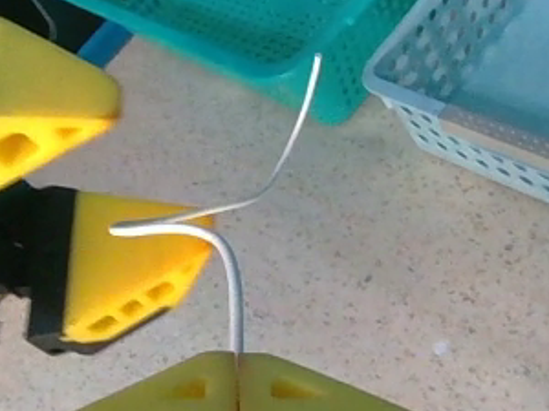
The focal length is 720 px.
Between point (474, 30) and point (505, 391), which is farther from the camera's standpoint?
point (474, 30)

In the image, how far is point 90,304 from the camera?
0.821 ft

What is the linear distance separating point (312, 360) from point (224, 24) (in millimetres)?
342

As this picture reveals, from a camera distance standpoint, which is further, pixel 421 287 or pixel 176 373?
pixel 421 287

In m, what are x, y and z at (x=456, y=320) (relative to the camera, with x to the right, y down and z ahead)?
(0.101, 0.063, 0.417)

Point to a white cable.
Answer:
(238,313)

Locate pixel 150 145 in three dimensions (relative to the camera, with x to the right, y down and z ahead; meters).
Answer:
(-0.108, -0.053, 0.619)

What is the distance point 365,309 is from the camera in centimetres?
44.7

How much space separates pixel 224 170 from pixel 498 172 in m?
0.217

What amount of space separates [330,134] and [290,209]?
0.219 feet

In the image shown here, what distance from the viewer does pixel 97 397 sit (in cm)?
49.9

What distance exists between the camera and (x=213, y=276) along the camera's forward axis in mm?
511

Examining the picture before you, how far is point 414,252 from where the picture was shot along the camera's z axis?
1.482 feet

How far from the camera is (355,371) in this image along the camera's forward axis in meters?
0.428

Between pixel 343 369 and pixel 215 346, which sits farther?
pixel 215 346

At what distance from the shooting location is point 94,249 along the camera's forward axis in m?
0.261

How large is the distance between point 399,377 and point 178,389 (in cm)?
34.9

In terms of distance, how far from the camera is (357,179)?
500 mm
